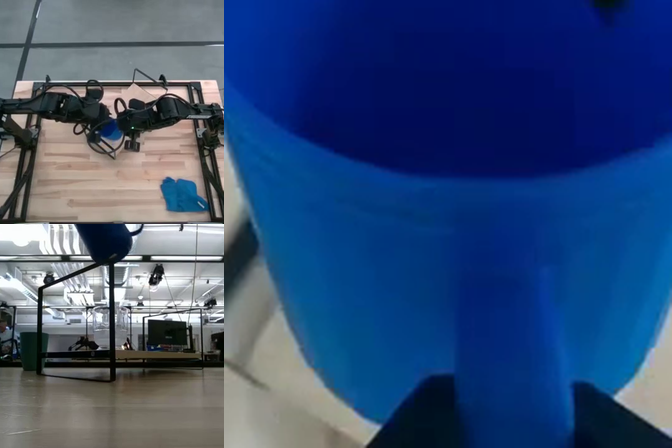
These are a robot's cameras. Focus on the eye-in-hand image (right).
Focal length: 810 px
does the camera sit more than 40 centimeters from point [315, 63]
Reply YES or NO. NO.
